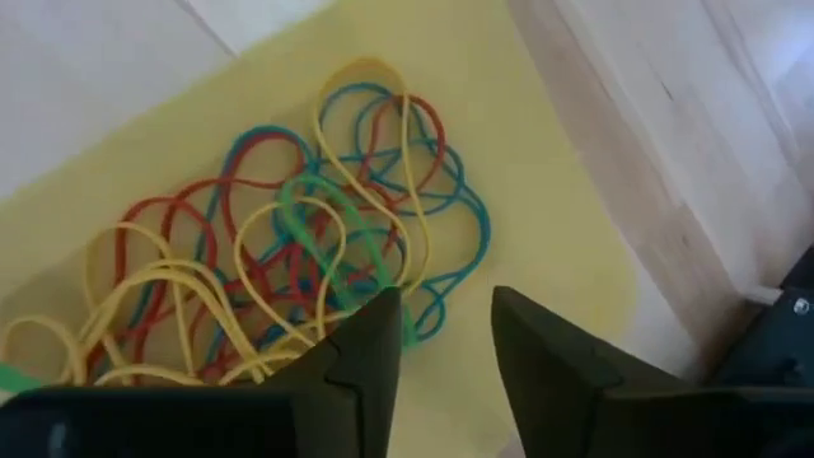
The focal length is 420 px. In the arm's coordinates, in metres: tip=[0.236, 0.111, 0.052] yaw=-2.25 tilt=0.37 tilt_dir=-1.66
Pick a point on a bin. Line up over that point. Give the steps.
Bin: at (534, 152)
Going straight down, the gripper lands at: (382, 249)
Offset right in the image ≈ 0.075 m
Offset up in the image ≈ 0.041 m
Image right, in the arm's axes = (cos(yaw), sin(yaw)) = (cos(-2.25), sin(-2.25)) = (-0.628, -0.778)
Image up, in the arm's axes = (-sin(yaw), cos(yaw)) = (0.778, -0.628)
Move = offset right × image right + offset up × image up = 0.075 × (-0.628, -0.778) + 0.041 × (0.778, -0.628) = (-0.015, -0.084) m
New position = tip + move = (0.236, 0.111) + (-0.015, -0.084) = (0.221, 0.027) m
Distance to move = √((-0.015)² + (-0.084)²) = 0.085 m
Lined up before moving (within 0.02 m)? 0.085 ≥ 0.02, so no
